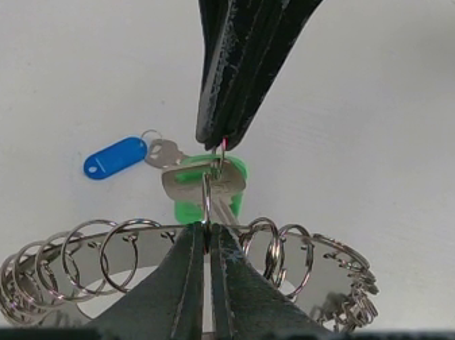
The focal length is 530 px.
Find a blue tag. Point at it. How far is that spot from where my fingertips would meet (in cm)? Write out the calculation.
Where the fingertips would meet: at (206, 236), depth ≈ 14.9 cm
Blue tag: at (126, 153), depth ≈ 38.5 cm
Ahead = object depth - fingertip depth = 38.5 - 14.9 = 23.6 cm
Right of the fingertips ≈ -6.1 cm
Down from the fingertips ≈ -3.3 cm
Distance = √(ahead² + right² + down²) = √(23.6² + (-6.1)² + (-3.3)²) = 24.6 cm
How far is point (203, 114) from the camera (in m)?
0.145
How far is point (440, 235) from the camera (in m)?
0.367
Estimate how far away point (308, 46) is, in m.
0.459
